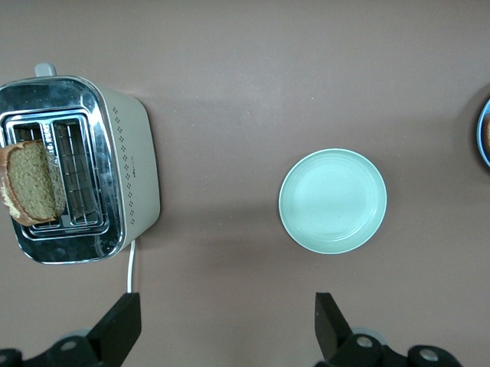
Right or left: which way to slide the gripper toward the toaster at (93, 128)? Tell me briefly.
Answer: Left, judging by the image.
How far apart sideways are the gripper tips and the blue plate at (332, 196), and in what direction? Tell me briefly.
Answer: About 17.1 cm right, I think.
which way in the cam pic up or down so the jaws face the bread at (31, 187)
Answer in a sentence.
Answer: Go up to aim at the bread at (31, 187).
